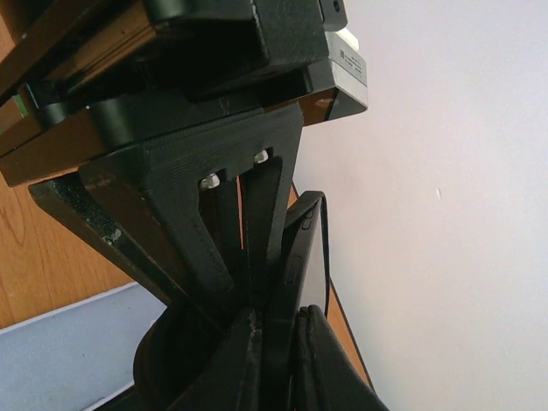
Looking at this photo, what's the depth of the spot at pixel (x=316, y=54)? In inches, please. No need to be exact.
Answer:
About 3 in.
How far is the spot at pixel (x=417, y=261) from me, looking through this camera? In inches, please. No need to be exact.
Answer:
About 19 in.
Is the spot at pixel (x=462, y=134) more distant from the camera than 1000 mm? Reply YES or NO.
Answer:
NO.
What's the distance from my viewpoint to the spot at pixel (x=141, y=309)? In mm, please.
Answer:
About 301 mm.
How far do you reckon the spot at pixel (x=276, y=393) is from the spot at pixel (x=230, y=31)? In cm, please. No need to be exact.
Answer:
About 6 cm.
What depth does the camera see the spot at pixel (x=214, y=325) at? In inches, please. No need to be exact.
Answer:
About 4 in.
